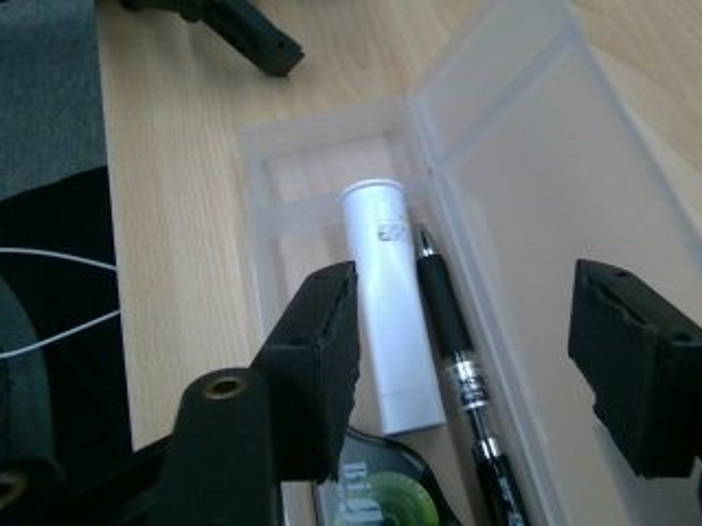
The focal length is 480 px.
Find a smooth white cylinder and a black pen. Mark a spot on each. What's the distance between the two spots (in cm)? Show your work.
Smooth white cylinder: pixel (378, 231), depth ≈ 17.0 cm
Black pen: pixel (461, 367), depth ≈ 16.0 cm
Offset across the image ≈ 5.5 cm
Depth offset = 17.0 - 16.0 = 1.0 cm
Distance = sqrt(offset across the image^2 + depth offset^2) = sqrt(5.5^2 + 1.0^2) = 5.6 cm
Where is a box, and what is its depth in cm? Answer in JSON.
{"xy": [516, 185], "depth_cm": 20.3}
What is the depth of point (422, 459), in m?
0.149
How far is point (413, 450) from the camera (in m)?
0.149
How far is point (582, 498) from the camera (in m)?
0.152
